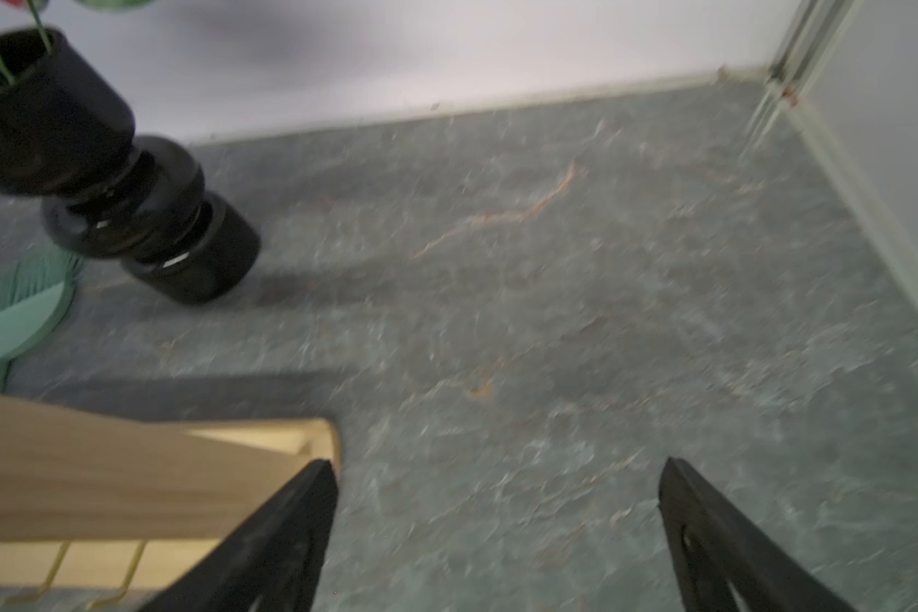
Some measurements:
Question: I need to point straight at the gold hook located at (134, 565). How much left/right, how much up/down? (in m) No need to be exact.
Answer: Shift it 0.21 m to the left and 0.15 m down.

Question: Q: how far are the fingertips from the black vase? (in m) No need to be exact.
Answer: 0.31 m away.

Question: Tell me how much farther the gripper must advance to line up with the gold hook located at (134, 565). (in m) No need to be exact.
Answer: 0.06 m along the approach axis.

